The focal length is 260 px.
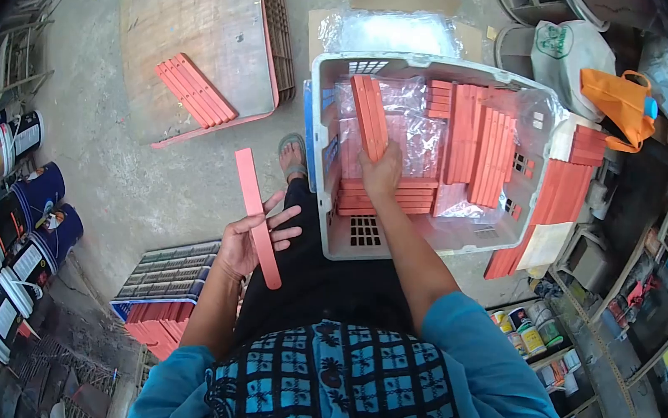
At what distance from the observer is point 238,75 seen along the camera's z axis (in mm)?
503

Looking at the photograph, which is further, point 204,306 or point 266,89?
point 266,89

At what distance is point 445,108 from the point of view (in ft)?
1.562

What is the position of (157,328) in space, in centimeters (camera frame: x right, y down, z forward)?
(-68.9, 44.6, 73.9)

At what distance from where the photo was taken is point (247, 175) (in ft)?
1.203

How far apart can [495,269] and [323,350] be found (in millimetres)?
777

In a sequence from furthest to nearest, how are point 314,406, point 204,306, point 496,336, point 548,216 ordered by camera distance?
point 548,216, point 204,306, point 496,336, point 314,406

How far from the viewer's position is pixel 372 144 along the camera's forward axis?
1.499 ft

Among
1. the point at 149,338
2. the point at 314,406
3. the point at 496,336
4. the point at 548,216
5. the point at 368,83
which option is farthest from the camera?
the point at 149,338

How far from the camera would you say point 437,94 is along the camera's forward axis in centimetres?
46.1

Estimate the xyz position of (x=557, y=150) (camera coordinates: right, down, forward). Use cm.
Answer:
(65.1, -18.9, 52.6)

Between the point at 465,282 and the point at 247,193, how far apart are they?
133.0 centimetres

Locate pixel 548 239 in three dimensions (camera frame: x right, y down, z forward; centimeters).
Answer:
(81.2, 9.9, 71.5)

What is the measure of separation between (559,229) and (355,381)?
3.162ft

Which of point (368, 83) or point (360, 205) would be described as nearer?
point (368, 83)

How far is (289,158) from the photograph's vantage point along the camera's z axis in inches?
35.14

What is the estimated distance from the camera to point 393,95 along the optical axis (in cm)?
51.0

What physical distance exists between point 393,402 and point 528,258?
2.920ft

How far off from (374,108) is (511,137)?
0.313m

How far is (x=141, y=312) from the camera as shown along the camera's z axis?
79.5cm

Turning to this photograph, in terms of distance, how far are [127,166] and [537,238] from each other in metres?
1.691

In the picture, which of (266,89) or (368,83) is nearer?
(368,83)

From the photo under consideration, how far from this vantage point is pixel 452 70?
429 mm
